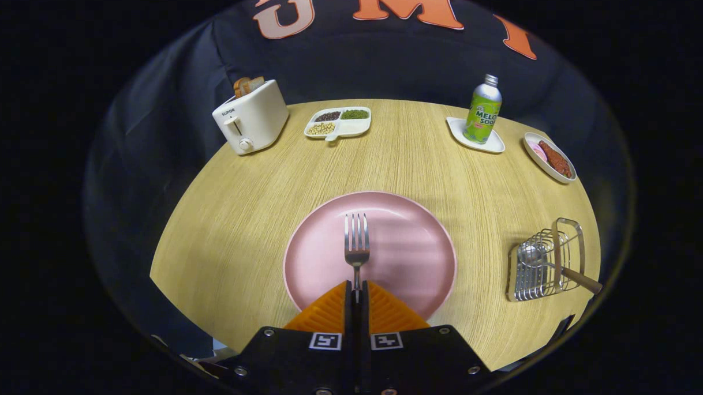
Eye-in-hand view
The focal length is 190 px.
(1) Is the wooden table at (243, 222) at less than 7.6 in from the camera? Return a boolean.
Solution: False
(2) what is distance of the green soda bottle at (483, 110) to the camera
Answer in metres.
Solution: It's 0.267 m away.
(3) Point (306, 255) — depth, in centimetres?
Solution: The depth is 23.0 cm.
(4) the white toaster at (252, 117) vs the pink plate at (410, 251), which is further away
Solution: The white toaster is further.
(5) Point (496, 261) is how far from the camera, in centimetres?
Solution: Depth: 19.0 cm.
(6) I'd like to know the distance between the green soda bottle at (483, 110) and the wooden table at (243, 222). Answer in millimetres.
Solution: Around 516 mm.
